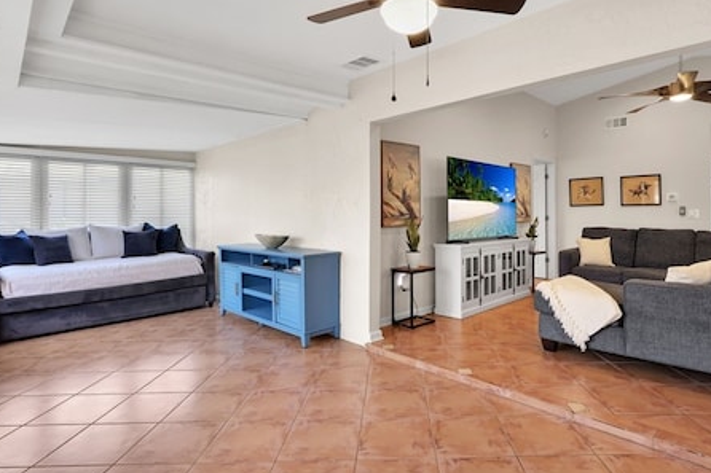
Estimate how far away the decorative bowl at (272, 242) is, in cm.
468.2
